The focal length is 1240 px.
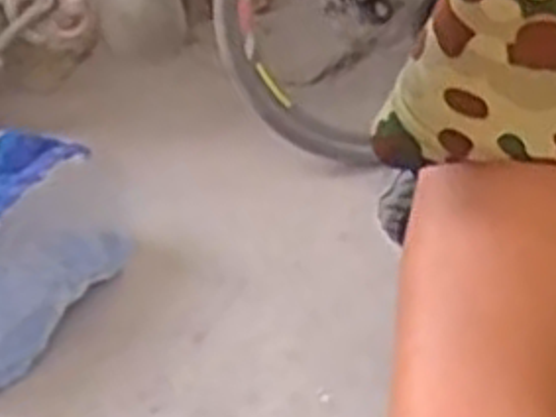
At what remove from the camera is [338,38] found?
2.24m

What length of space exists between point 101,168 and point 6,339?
1.104ft

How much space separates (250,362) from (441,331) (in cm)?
141.7

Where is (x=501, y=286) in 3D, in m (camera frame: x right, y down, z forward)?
(0.068, 0.024, 0.371)

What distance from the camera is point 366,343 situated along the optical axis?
1.74 meters

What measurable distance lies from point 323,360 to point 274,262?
25.7 centimetres

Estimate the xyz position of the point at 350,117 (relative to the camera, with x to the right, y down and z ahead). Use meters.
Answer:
(0.124, -0.156, 2.117)

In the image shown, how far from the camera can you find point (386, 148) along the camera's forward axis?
40.5 centimetres

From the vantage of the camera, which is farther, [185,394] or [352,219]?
[352,219]

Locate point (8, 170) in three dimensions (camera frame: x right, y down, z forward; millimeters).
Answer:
(-401, -58, 1925)

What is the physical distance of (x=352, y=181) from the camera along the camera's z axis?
2027 mm

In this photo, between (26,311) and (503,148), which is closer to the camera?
(503,148)

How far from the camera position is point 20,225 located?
71.84 inches

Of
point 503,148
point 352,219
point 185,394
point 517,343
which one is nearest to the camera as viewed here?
point 517,343

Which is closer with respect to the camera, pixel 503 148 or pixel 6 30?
pixel 503 148

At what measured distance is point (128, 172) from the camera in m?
2.02

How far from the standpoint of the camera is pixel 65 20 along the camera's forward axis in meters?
2.14

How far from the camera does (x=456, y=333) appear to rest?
36.2cm

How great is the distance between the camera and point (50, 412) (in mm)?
1789

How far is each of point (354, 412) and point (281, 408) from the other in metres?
0.10

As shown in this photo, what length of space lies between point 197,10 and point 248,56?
57.1cm

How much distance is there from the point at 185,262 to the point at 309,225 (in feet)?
0.69

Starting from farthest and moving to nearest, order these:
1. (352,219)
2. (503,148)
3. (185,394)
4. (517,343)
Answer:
(352,219) → (185,394) → (503,148) → (517,343)
